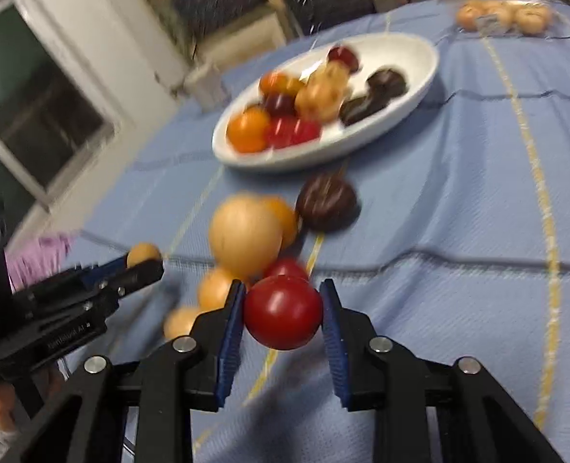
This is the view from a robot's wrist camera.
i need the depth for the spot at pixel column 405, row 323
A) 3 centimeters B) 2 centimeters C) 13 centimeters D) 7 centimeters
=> C
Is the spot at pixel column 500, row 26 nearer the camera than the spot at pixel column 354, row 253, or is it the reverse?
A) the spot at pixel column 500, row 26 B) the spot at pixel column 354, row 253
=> B
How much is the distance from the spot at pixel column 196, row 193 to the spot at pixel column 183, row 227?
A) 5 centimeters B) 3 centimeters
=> A
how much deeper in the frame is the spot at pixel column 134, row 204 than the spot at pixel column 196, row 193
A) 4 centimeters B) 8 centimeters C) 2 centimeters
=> B
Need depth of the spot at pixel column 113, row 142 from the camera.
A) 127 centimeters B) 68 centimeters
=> A
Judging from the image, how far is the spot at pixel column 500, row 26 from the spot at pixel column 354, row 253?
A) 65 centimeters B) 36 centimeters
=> B
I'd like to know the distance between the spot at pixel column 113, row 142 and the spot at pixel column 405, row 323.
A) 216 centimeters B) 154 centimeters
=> B
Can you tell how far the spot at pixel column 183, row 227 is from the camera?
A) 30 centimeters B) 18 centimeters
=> A
